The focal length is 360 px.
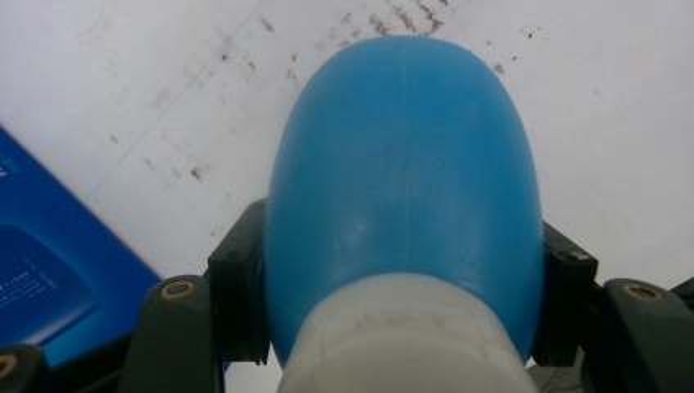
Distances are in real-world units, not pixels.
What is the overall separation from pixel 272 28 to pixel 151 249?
0.173m

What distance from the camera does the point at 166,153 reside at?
0.230 meters

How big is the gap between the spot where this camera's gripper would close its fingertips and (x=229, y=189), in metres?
0.149

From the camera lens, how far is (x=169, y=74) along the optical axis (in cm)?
21.5

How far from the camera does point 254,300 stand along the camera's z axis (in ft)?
0.254

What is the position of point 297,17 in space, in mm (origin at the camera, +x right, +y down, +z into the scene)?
(-28, -101, 200)

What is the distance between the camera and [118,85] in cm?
22.0

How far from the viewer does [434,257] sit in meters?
0.070

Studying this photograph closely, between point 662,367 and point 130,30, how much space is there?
0.267 m

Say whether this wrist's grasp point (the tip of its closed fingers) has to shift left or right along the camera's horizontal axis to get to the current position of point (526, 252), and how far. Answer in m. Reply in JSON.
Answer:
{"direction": "right", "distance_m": 0.029}

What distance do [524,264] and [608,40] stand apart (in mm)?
181

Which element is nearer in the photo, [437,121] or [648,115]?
[437,121]

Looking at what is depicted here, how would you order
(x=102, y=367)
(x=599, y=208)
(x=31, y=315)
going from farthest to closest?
(x=599, y=208)
(x=31, y=315)
(x=102, y=367)

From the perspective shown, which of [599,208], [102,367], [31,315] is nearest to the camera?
[102,367]

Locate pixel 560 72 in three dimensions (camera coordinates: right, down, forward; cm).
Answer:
(11.9, -6.9, 19.6)

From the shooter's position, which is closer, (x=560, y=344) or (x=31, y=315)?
(x=560, y=344)

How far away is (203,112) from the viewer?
22.0 centimetres

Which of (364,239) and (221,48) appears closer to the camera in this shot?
(364,239)

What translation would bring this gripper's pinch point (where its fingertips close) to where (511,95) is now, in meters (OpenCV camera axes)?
(0.084, -0.065, 0.088)

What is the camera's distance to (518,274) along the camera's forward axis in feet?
0.246

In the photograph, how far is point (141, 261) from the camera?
0.836 ft

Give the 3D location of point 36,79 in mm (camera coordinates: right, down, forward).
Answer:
(-197, -74, 223)

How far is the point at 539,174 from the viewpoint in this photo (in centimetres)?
21.4

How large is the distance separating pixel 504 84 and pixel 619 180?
0.092 meters

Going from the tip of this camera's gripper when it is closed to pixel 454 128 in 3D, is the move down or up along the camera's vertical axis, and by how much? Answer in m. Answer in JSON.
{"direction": "up", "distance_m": 0.022}

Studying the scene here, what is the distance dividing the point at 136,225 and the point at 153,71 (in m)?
0.106
